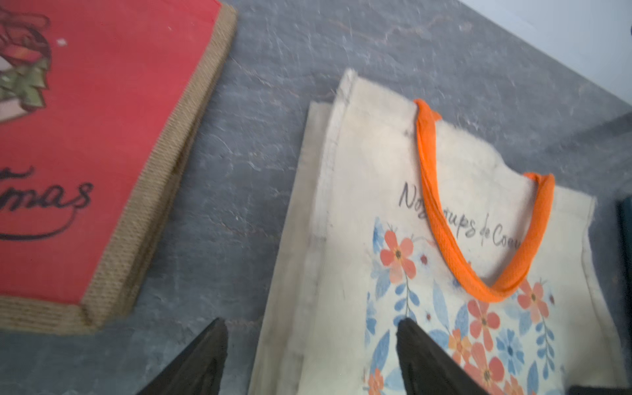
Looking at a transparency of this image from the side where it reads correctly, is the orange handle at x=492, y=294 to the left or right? right
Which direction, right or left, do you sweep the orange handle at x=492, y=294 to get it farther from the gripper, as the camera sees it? right
